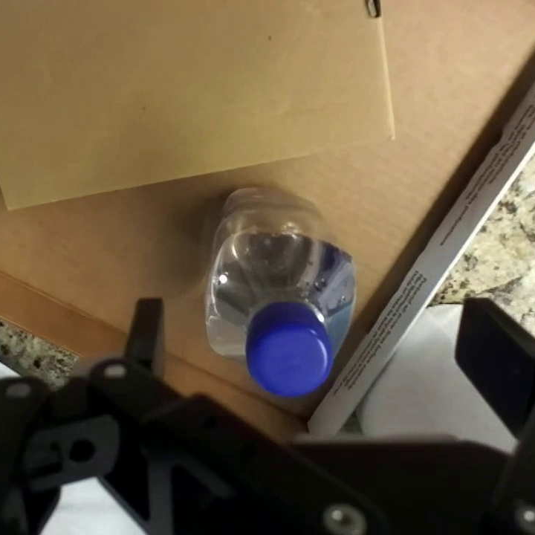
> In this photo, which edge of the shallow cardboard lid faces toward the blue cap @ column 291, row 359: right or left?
right
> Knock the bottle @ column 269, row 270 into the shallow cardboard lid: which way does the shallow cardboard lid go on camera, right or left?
left
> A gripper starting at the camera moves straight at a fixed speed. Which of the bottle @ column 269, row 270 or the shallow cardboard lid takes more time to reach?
the shallow cardboard lid
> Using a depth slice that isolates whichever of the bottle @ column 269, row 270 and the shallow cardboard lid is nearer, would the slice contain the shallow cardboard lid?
no
